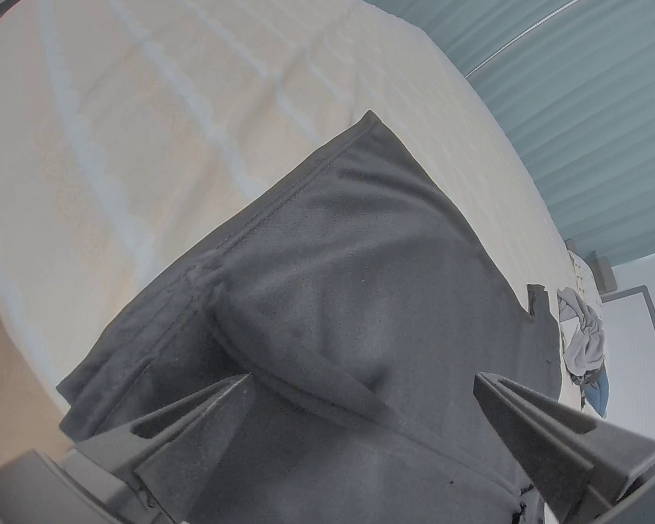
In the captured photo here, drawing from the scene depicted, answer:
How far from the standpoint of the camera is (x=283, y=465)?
9.3 cm

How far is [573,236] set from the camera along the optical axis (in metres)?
1.133

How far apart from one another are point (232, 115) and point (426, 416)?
0.256m

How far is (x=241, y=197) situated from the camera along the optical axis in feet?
0.456

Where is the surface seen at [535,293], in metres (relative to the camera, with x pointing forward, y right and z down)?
(0.330, 0.374, 0.058)

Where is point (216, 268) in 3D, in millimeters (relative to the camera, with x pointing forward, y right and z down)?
(114, -55, 3)

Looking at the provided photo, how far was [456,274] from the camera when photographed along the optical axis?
21.0 cm

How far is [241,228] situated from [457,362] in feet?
0.645

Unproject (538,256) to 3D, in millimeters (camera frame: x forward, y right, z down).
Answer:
(462, 535, -14)

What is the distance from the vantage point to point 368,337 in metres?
0.140

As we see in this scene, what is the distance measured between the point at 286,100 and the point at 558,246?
124.0 centimetres

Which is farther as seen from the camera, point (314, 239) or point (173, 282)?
point (314, 239)

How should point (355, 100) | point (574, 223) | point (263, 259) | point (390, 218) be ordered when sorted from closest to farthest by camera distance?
point (263, 259), point (390, 218), point (355, 100), point (574, 223)

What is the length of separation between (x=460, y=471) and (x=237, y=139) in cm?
30.8

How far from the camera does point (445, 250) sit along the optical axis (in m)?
0.211

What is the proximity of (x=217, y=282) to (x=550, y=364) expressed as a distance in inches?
21.90

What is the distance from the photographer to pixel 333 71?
23.2cm

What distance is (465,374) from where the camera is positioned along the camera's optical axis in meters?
0.177

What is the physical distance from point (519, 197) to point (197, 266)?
75.4 cm

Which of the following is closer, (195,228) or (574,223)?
(195,228)

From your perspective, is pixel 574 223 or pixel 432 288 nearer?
pixel 432 288

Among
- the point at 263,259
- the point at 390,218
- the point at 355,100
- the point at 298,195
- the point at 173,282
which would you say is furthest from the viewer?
the point at 355,100

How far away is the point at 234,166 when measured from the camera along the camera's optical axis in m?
0.141
